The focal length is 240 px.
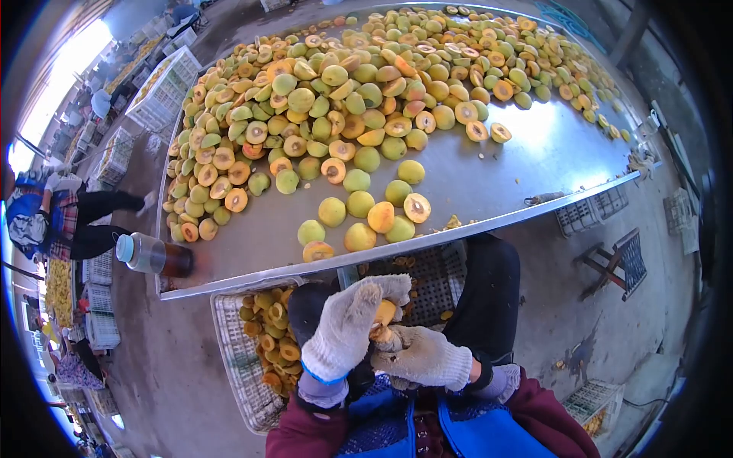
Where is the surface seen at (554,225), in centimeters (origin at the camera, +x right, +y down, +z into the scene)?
(93.4, -0.6, 83.0)

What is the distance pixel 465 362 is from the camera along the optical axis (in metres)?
0.227

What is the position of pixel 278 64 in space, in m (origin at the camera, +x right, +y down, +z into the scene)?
(-0.213, -0.428, 0.480)

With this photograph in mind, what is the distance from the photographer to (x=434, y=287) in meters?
0.829

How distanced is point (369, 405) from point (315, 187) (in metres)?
0.489

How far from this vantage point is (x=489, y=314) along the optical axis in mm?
383

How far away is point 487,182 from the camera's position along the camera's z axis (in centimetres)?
50.2

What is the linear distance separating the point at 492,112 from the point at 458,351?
0.640m

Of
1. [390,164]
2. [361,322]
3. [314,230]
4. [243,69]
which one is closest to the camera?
[361,322]

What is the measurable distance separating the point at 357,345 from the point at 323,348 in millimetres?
40

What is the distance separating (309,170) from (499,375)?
0.568m

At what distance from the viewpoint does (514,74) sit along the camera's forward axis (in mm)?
513

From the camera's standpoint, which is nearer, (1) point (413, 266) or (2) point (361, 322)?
(2) point (361, 322)

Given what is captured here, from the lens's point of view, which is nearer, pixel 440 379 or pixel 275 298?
pixel 440 379

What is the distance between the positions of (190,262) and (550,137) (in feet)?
3.881

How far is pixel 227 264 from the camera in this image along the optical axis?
557mm

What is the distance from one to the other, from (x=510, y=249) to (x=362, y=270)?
0.560 m

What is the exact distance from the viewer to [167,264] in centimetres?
52.4

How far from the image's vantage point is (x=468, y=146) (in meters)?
0.533

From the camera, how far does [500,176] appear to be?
49.9 centimetres

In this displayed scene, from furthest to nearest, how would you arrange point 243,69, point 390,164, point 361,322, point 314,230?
point 243,69, point 390,164, point 314,230, point 361,322

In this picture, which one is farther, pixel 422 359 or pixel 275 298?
pixel 275 298

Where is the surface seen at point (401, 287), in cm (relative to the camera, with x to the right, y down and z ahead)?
(4.6, 6.7, 25.0)
